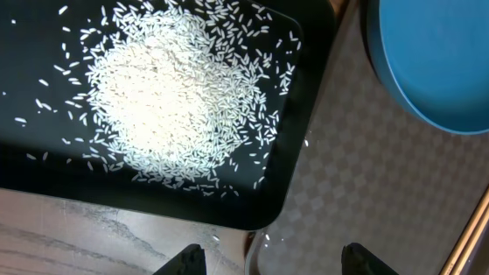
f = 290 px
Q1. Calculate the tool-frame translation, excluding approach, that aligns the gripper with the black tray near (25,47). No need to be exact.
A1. Left 7 inches and up 2 inches

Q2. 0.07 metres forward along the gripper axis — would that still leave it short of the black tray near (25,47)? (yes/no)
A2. Yes

